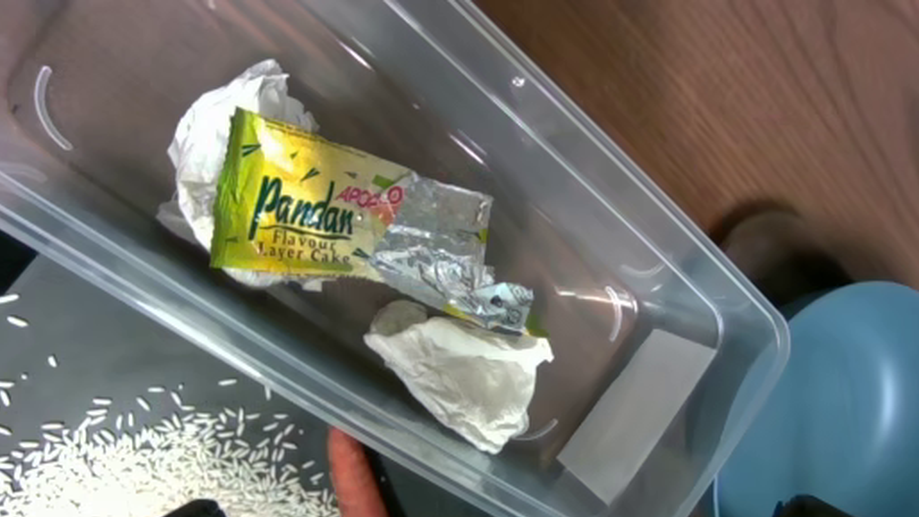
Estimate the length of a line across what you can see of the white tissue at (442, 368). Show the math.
True size ≈ 8.0 cm
Edge pixels: (366, 340), (529, 400)
Size in pixels = √((529 - 366)² + (400 - 340)²) = 174 px
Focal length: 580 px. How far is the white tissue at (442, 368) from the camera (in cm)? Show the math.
Depth = focal length · true size / size in pixels = 580 · 8.0 / 174 = 26.7 cm
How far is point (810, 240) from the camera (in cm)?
37.0
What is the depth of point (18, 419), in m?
0.238
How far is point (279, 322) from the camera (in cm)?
26.2
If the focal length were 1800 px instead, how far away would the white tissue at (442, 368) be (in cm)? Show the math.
Depth = focal length · true size / size in pixels = 1800 · 8.0 / 174 = 82.8 cm
